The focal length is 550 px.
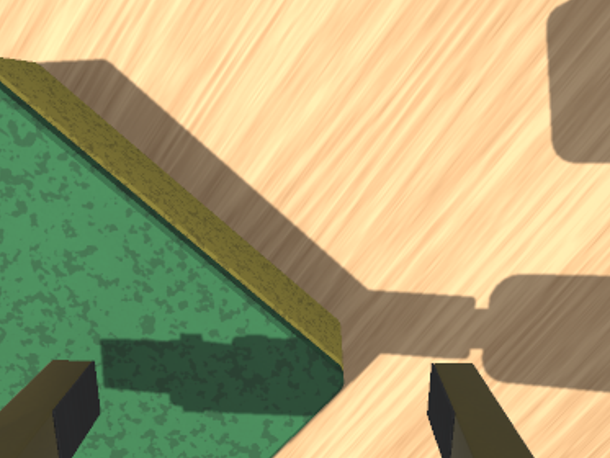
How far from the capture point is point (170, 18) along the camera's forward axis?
0.150m

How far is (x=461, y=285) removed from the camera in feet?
0.533

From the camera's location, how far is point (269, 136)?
15.5cm

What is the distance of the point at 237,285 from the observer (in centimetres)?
12.9

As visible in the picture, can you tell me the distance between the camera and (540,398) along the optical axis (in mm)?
170

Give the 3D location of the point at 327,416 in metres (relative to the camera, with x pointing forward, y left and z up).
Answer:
(0.174, -0.007, -0.060)

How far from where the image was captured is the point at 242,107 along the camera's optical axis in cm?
15.4

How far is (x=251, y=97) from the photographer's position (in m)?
0.153

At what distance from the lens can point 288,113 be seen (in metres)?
0.154

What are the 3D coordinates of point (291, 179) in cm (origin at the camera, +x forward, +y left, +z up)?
(15.8, 0.4, 1.4)

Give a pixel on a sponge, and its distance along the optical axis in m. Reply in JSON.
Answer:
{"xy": [107, 285], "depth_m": 0.128}

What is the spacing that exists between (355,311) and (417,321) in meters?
0.019
